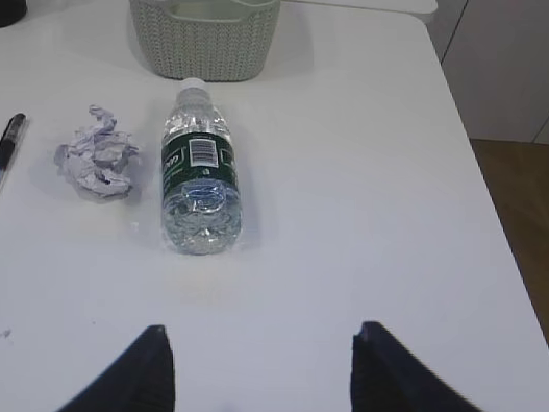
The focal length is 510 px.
With the camera held level facing south, which way from centre lies the white cap at column 191, row 82, east or west? east
Which direction, left or right, would a camera pan that heads toward the white cap at column 191, row 82? left
